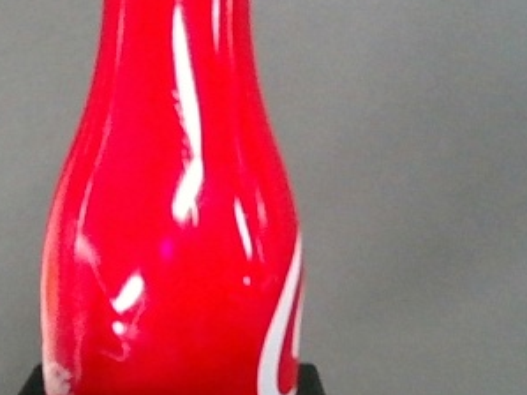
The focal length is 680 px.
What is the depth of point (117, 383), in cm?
11.6
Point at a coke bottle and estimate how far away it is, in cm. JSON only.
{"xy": [171, 286], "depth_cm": 11.2}
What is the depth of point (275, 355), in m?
0.121
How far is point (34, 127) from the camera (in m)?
0.341
